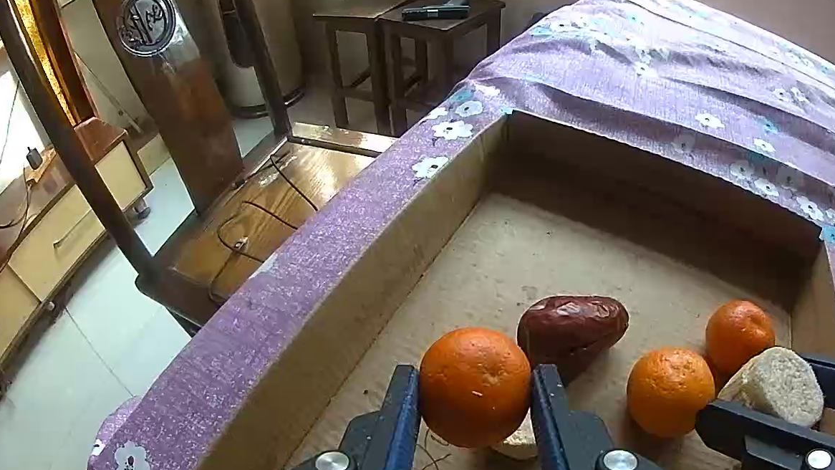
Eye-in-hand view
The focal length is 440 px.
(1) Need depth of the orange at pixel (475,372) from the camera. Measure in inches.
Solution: 4.3
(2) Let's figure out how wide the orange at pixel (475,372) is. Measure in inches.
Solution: 1.2
